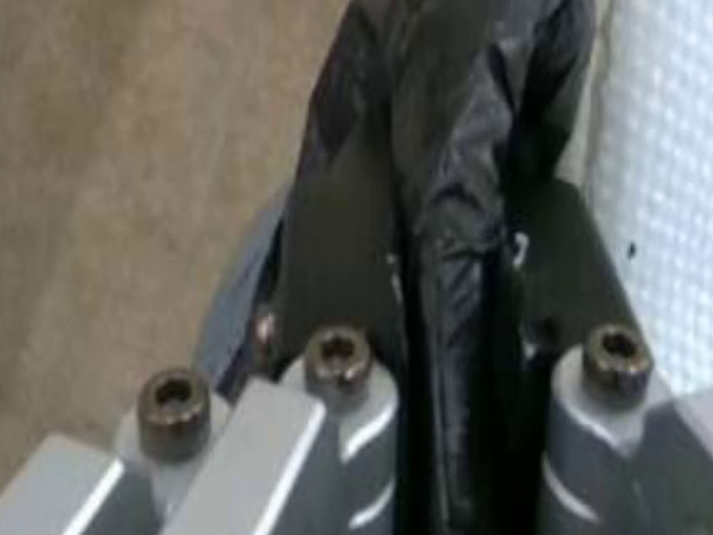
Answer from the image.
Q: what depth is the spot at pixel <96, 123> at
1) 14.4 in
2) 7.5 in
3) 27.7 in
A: 3) 27.7 in
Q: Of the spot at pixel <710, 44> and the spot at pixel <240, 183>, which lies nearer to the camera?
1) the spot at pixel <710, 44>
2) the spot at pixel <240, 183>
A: 1) the spot at pixel <710, 44>
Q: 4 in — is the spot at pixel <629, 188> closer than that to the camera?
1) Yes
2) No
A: 2) No
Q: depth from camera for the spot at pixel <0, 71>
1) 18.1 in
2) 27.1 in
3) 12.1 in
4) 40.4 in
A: 2) 27.1 in
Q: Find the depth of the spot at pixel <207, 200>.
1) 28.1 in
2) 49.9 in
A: 1) 28.1 in
